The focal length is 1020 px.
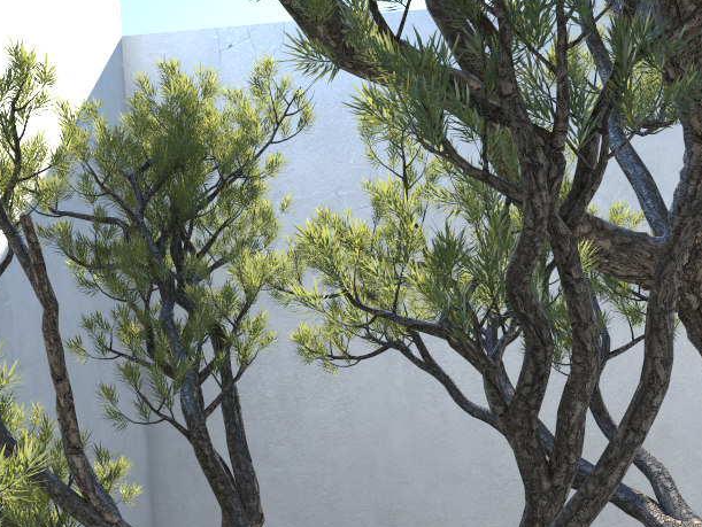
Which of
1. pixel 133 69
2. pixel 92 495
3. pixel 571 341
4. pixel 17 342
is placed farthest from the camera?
pixel 133 69

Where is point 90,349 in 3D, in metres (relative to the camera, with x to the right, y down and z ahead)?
(-0.95, 0.32, 3.72)

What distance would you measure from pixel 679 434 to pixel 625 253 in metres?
3.04

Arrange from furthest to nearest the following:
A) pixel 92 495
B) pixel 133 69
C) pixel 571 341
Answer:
pixel 133 69 > pixel 571 341 > pixel 92 495

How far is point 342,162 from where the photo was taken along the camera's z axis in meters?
4.37

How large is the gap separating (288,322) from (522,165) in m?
3.56

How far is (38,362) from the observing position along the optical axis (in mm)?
3233

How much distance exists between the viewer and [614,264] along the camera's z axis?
134 centimetres

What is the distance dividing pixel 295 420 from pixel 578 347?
3429 millimetres

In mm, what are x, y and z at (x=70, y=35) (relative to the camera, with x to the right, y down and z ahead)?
(-1021, -822, 3874)

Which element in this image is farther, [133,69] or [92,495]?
[133,69]

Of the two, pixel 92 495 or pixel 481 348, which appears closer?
pixel 481 348

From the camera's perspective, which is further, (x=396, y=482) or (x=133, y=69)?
(x=133, y=69)

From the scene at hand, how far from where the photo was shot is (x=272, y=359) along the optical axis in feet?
14.1

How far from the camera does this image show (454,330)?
97 centimetres

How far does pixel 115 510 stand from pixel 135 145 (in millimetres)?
779

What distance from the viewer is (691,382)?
4.13 meters

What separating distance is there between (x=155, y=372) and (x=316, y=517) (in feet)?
8.90

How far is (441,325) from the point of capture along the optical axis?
103cm

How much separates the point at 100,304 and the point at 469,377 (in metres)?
1.51

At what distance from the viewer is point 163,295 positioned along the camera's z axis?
1794 millimetres

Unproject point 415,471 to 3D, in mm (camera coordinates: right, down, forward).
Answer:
(270, 869, 4187)

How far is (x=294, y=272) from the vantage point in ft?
7.49
